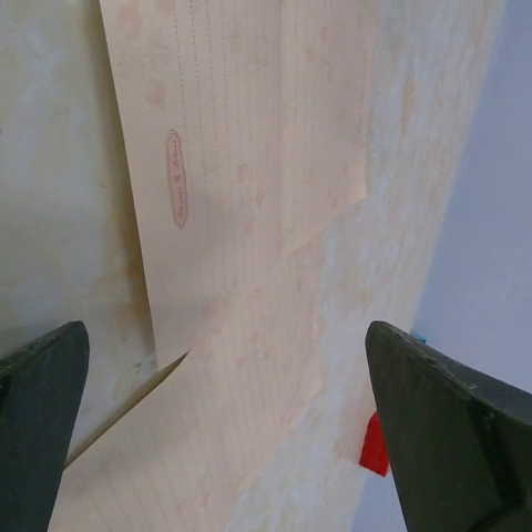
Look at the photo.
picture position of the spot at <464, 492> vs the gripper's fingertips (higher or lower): lower
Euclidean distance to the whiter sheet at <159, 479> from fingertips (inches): 4.1
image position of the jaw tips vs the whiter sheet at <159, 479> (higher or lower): higher
